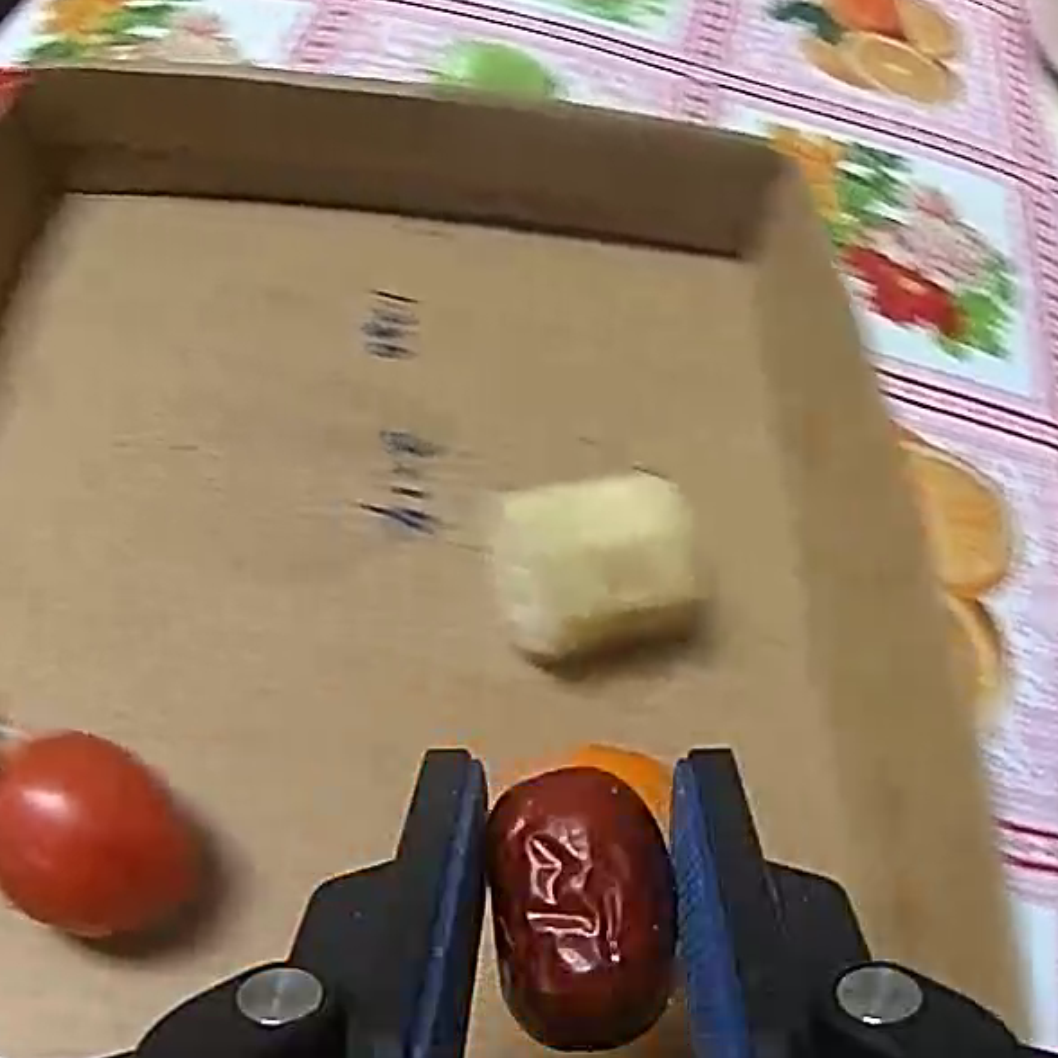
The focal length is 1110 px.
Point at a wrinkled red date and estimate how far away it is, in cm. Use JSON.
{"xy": [580, 911], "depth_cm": 10.7}
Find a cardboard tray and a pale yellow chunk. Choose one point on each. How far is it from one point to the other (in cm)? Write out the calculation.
Cardboard tray: pixel (810, 326), depth ≈ 25.8 cm
Pale yellow chunk: pixel (598, 564), depth ≈ 19.9 cm
Offset in the image plane ≈ 7.4 cm
Depth offset = 25.8 - 19.9 = 5.9 cm
Total distance = √(offset in the image plane² + depth offset²) = √(7.4² + 5.9²) = 9.5 cm
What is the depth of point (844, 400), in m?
0.24
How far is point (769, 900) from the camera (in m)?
0.09
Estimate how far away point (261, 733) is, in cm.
19.2
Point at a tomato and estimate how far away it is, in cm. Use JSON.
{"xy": [85, 837], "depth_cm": 14.8}
